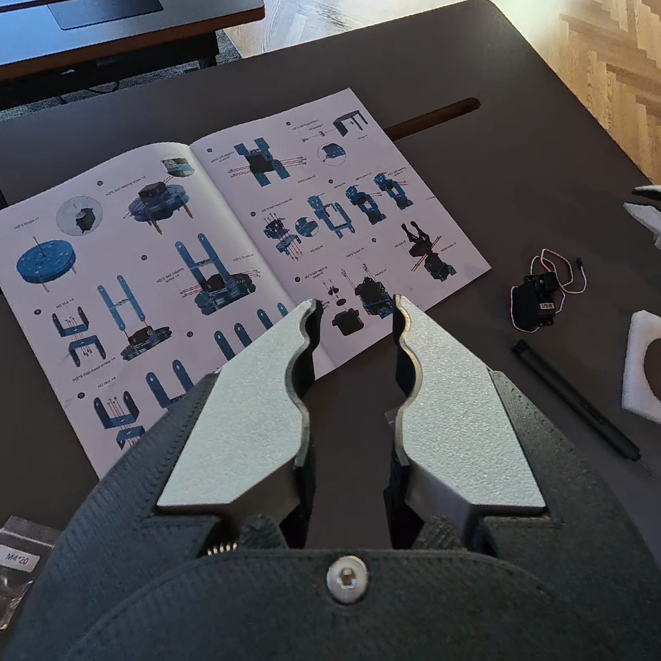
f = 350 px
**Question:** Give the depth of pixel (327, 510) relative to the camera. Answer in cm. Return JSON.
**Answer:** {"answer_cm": 29.5}

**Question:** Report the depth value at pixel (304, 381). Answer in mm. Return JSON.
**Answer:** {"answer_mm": 108}

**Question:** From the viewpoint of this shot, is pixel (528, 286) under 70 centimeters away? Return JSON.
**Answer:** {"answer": true}

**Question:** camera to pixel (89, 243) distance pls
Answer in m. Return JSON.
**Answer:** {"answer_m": 0.341}

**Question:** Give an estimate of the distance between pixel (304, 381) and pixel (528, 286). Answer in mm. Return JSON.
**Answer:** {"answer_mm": 318}

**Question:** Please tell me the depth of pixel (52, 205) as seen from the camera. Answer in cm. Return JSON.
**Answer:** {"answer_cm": 35.0}

